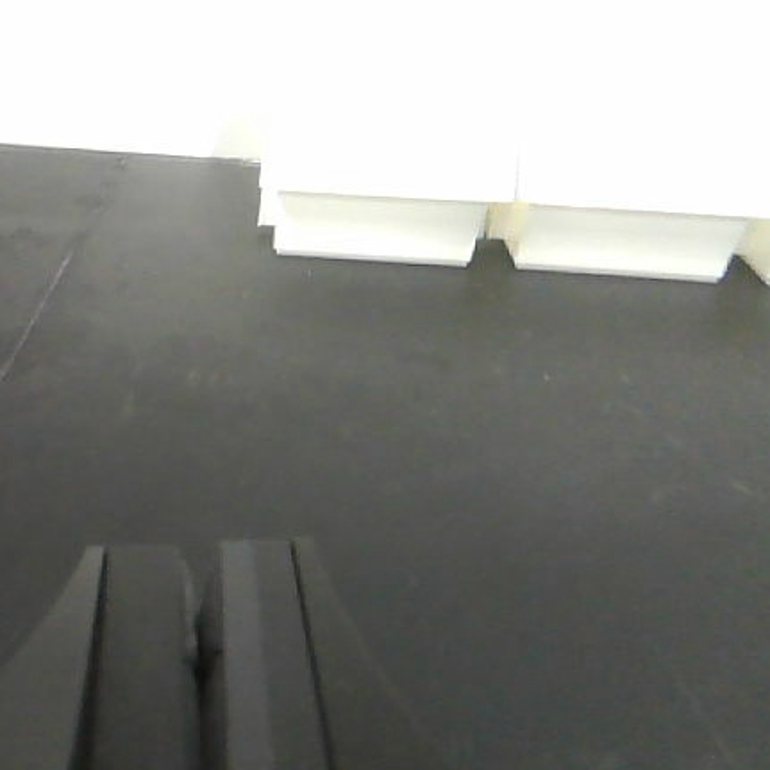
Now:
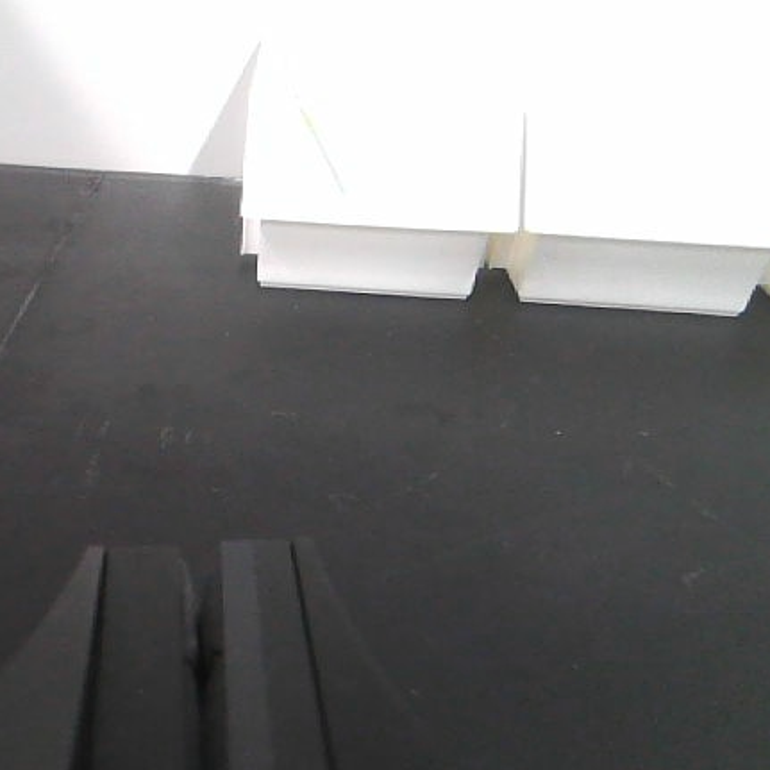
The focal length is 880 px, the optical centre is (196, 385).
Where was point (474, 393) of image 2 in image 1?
[471, 345]
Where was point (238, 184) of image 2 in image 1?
[255, 165]
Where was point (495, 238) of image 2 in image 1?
[494, 209]
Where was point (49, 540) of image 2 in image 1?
[92, 458]
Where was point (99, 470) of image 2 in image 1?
[134, 404]
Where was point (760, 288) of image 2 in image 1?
[736, 256]
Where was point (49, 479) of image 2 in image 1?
[90, 411]
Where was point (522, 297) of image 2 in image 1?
[518, 264]
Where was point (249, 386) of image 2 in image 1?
[267, 338]
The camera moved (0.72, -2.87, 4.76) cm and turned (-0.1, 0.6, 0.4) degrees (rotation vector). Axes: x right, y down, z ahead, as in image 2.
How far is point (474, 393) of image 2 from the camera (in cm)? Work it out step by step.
Match in image 1: (471, 345)
Lens distortion: small
Corrected for the turn = (471, 345) rotated by (0.1, -0.6, -0.4) degrees = (461, 342)
Shift in y = 342 - 393 = -51 px
Pixels from centre = 342 - 385 = -43 px
Depth = (focal length × move down - pixels from centre × move ahead) / shift = (880 × (-2.87) - (-43) × 4.76) / (-51) = (-2525.6 - (-204.68)) / (-51) = -2320.92 / (-51) = 45.5 cm
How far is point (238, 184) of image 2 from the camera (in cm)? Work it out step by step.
Match in image 1: (255, 165)
Lens distortion: small
Corrected for the turn = (255, 165) rotated by (0.1, -0.6, -0.4) degrees = (244, 163)
Shift in y = 163 - 184 = -21 px
Pixels from centre = 163 - 385 = -222 px
Depth = (focal length × move down - pixels from centre × move ahead) / shift = (880 × (-2.87) - (-222) × 4.76) / (-21) = (-2525.6 - (-1056.72)) / (-21) = -1468.88 / (-21) = 69.9 cm
